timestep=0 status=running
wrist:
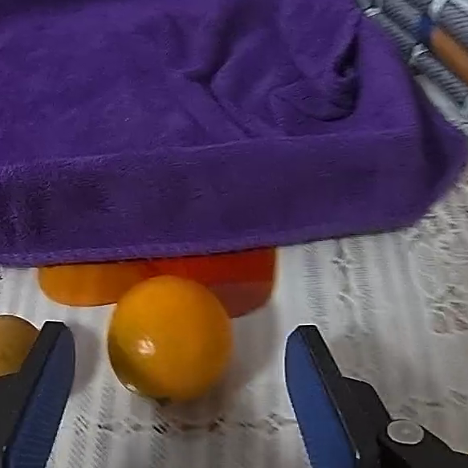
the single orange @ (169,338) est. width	3.4 centimeters.
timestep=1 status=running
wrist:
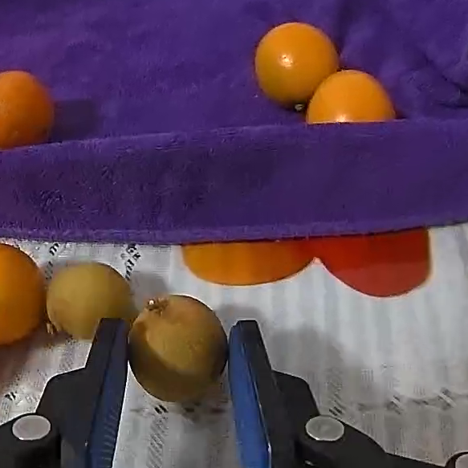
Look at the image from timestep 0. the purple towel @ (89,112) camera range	22.3 centimeters.
